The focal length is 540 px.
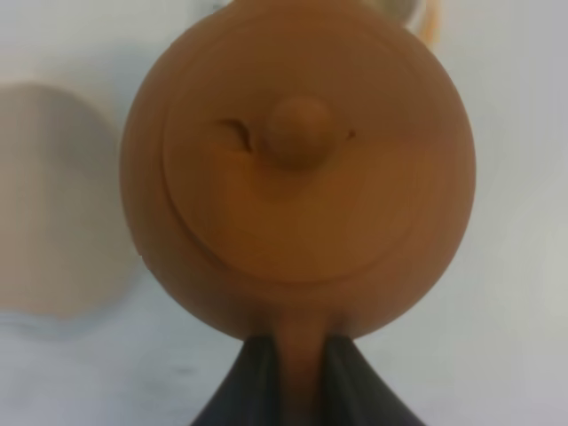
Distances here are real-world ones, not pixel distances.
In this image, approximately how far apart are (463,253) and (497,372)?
0.058m

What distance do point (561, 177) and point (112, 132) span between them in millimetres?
199

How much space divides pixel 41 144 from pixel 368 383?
0.220 m

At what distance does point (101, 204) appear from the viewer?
0.831 feet

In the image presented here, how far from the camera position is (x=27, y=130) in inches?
9.94

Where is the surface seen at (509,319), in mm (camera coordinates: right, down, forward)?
(102, 49, 245)

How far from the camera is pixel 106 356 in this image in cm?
27.2

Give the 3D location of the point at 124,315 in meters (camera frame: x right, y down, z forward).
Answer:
(-0.078, 0.052, 0.267)

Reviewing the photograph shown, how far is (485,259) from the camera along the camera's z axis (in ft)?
0.795

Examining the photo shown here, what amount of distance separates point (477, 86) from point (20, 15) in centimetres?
20.7

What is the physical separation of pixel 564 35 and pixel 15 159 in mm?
246

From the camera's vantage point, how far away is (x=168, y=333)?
266 millimetres

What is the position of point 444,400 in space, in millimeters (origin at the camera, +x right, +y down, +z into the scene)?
(75, 89, 255)

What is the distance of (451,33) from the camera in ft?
0.754

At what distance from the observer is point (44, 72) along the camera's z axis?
0.823 ft

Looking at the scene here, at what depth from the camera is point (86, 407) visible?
27.8 centimetres

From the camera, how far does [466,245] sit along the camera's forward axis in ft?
0.794

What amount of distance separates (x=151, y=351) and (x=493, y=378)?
163mm
